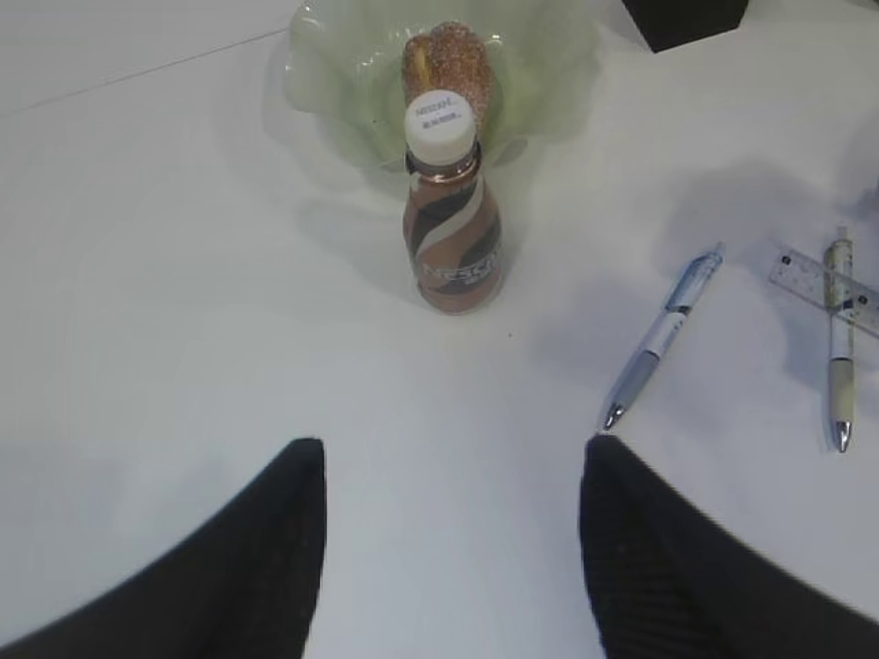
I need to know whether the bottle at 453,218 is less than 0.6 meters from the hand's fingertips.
yes
